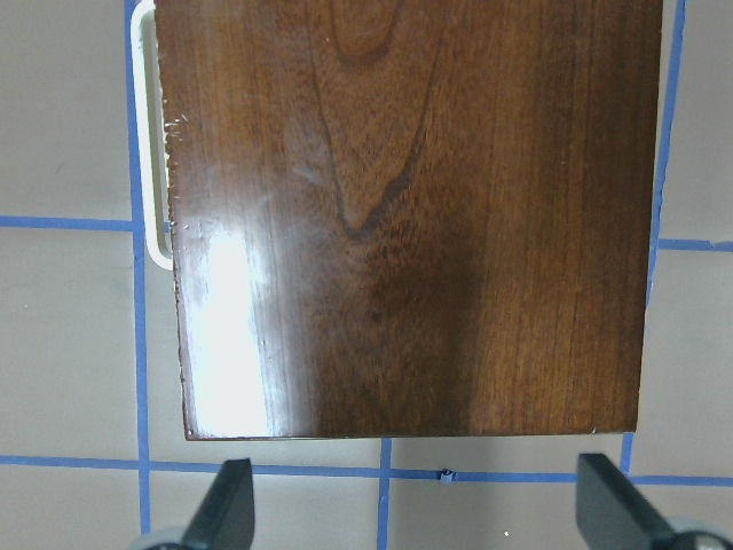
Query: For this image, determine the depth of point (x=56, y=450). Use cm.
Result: 52.6 cm.
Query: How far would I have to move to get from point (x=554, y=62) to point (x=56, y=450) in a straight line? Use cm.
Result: 55.6 cm.
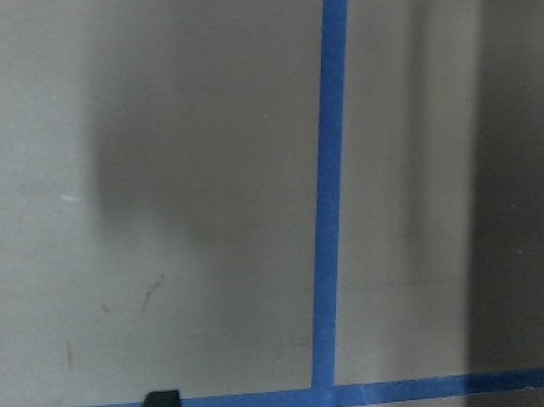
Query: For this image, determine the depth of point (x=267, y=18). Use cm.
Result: 24.4 cm.
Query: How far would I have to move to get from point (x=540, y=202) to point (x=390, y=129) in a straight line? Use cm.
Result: 8.0 cm.
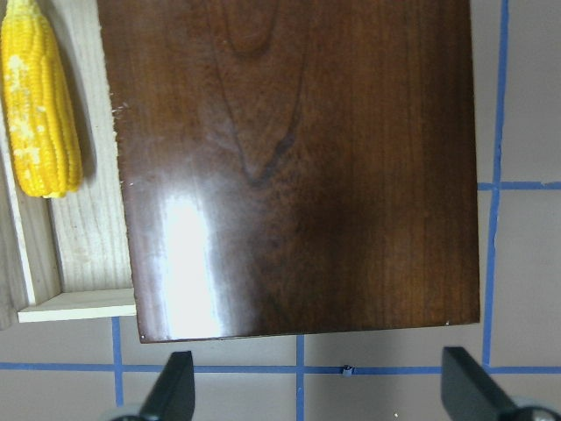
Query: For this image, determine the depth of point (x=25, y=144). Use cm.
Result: 33.6 cm.
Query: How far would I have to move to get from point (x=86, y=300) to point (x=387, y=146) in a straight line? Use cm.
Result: 29.7 cm.
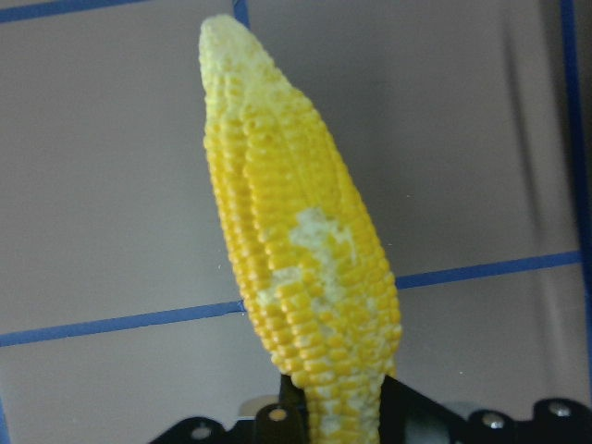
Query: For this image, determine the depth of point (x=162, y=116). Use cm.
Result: 30.3 cm.
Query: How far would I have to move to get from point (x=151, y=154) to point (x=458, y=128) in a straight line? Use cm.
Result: 21.9 cm.
